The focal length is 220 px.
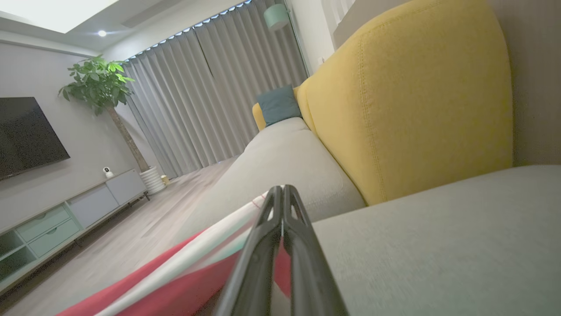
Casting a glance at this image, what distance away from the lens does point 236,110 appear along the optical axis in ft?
11.842

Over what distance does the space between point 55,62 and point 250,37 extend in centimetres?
258.4

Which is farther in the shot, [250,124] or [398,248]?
[250,124]

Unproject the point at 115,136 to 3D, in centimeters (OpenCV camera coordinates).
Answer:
(-244.1, -58.2, 312.9)

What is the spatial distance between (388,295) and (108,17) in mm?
4154

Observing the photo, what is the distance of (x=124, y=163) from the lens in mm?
3148

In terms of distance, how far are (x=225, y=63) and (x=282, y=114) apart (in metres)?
1.587

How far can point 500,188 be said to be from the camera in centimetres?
29.5

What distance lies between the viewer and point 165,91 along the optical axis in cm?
354.3

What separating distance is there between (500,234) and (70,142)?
3567 millimetres

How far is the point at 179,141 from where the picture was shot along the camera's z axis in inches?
148.94

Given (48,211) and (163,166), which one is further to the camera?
(163,166)

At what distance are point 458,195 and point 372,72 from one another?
253 millimetres

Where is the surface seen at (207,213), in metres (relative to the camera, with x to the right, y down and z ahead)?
(-0.223, 0.115, 0.658)

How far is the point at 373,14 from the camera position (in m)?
0.859

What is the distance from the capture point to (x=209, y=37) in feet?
10.869

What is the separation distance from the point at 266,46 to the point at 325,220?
360.7cm

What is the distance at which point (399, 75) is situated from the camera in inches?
15.22

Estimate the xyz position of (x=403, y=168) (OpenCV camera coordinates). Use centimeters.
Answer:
(25.5, -1.5, 44.4)

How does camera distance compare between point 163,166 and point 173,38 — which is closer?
point 173,38

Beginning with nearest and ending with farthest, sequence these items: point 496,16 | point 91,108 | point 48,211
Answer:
point 496,16, point 48,211, point 91,108

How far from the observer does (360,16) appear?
0.986 metres

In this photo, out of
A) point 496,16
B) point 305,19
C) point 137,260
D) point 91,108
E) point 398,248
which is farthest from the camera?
point 91,108
